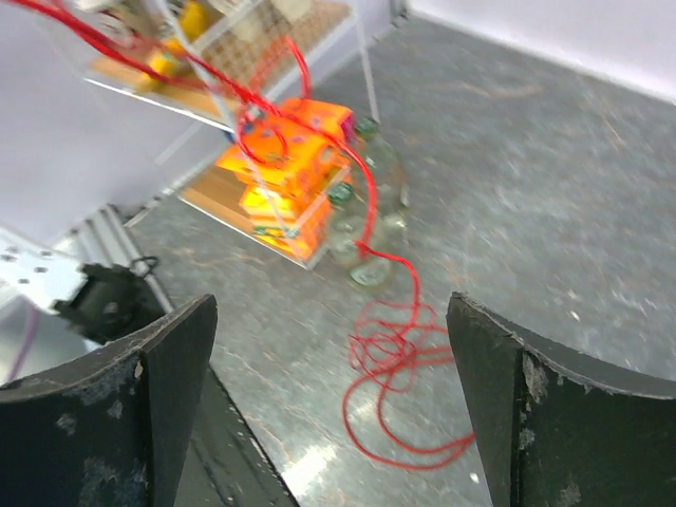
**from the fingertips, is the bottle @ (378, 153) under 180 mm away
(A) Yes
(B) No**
(B)

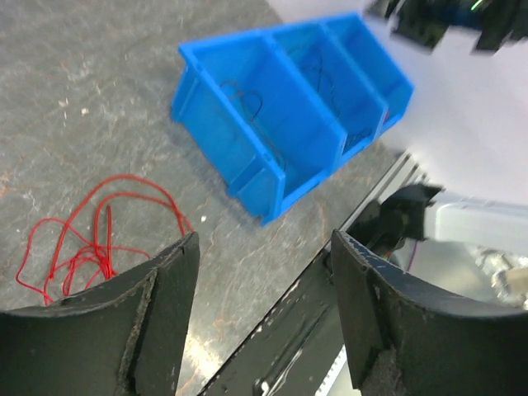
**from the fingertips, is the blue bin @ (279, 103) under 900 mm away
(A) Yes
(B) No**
(A)

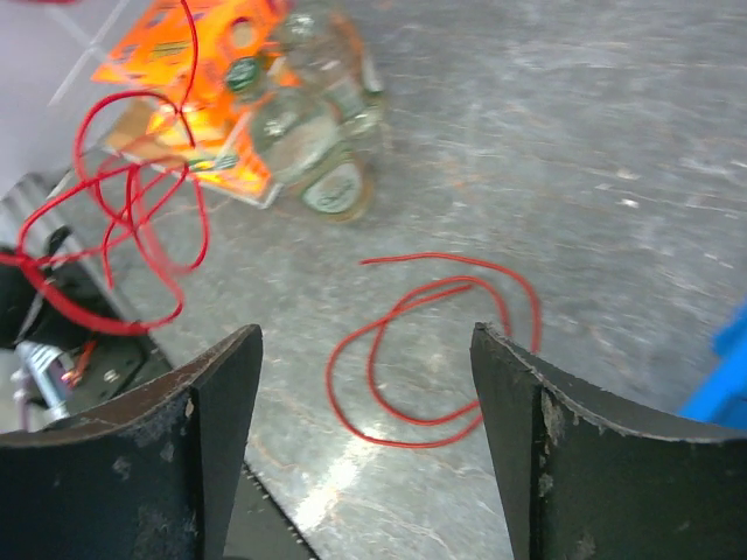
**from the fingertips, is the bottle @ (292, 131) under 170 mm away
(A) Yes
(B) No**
(B)

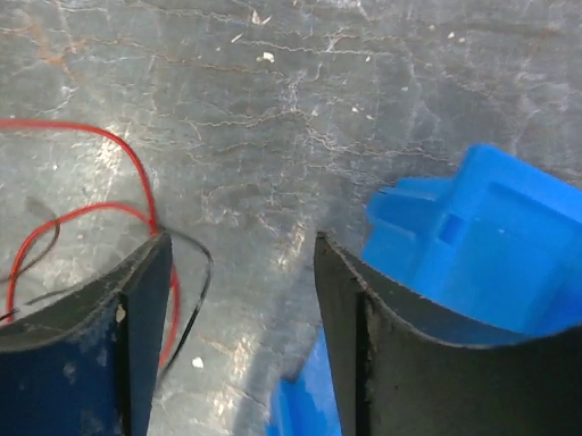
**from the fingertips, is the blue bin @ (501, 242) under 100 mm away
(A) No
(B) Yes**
(A)

